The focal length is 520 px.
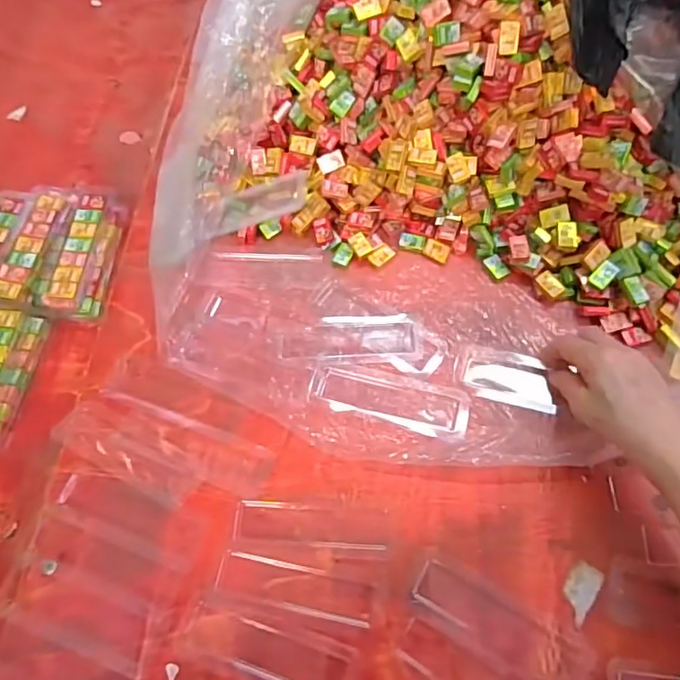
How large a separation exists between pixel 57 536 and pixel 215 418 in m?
0.157

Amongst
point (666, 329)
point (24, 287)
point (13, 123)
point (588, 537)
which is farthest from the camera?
point (13, 123)

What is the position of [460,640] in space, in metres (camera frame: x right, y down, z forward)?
(0.090, 0.224, 0.389)

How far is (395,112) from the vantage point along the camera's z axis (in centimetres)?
50.1

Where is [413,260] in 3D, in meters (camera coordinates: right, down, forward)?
(0.074, -0.080, 0.526)

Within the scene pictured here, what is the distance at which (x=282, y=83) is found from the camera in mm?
550

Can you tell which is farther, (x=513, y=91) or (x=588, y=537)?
(x=513, y=91)

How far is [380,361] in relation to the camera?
1.588 ft

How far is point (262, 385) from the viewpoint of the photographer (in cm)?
48.4

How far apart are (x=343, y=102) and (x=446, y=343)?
0.846 feet

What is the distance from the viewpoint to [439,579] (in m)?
0.404

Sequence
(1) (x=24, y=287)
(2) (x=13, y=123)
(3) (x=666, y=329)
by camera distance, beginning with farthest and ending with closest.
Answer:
(2) (x=13, y=123) → (1) (x=24, y=287) → (3) (x=666, y=329)

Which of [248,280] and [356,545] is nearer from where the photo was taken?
[356,545]

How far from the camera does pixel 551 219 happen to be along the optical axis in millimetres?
482

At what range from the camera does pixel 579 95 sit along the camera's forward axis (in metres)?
0.464

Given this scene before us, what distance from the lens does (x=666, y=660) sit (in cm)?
37.1

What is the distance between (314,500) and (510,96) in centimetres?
39.8

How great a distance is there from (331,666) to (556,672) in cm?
16.5

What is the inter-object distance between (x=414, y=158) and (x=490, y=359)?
0.199m

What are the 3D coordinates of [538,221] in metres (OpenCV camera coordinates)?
(0.187, -0.112, 0.488)

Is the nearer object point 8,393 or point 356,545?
point 356,545

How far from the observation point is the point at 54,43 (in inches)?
27.32

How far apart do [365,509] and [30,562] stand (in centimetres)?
27.8
